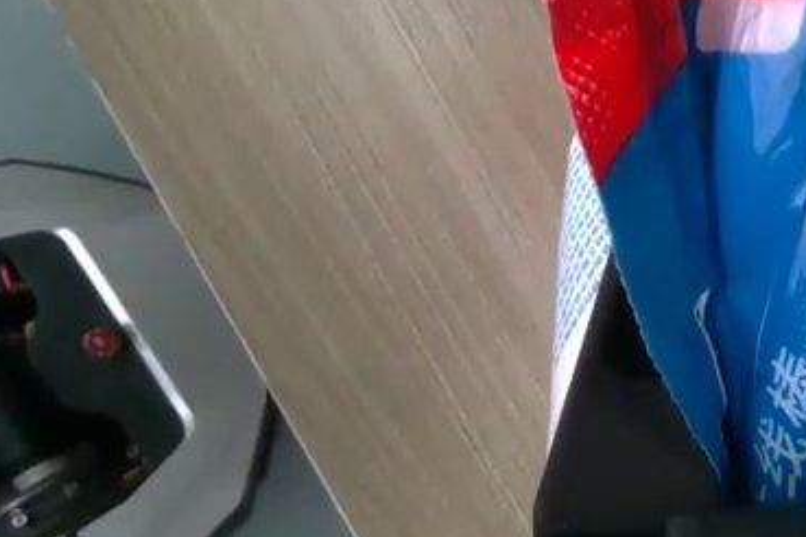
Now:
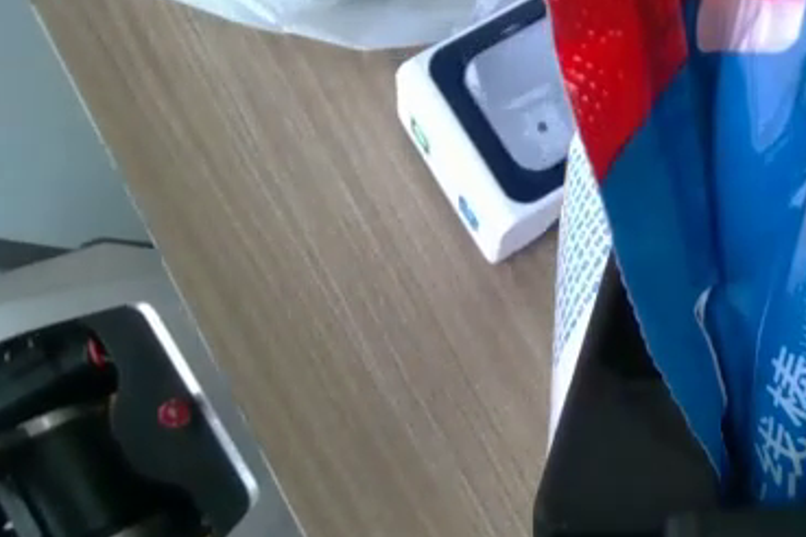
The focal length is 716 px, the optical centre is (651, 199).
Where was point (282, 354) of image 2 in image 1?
out of view
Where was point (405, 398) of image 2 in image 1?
[243, 50]
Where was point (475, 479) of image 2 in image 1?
[309, 126]
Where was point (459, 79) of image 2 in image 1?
out of view
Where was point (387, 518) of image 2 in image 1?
[221, 149]
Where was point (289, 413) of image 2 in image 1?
[124, 50]
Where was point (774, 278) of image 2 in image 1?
on the gripper
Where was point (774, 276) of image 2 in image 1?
on the gripper
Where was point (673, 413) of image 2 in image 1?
on the gripper
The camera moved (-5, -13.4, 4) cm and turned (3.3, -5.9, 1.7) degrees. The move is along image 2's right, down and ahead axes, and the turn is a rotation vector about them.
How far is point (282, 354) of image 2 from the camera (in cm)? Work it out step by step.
Same point in image 1: out of view, so can't triangulate
Depth by eye ≈ 31.0 cm
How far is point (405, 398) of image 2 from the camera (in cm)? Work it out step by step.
Same point in image 1: (243, 50)
Lens distortion: small
Without the rotation = (243, 50) rotated by (-3.3, 5.9, -1.7) degrees = (336, 109)
Disparity in y = 109 − 398 = -289 px
Pixels from centre = 109 − 199 = -90 px
Depth = (focal length × move down − pixels from centre × move ahead) / disparity = (716 × (-13.4) − (-90) × 4) / (-289) = (-9594.4 − (-360)) / (-289) = -9234.4 / (-289) = 32.0 cm
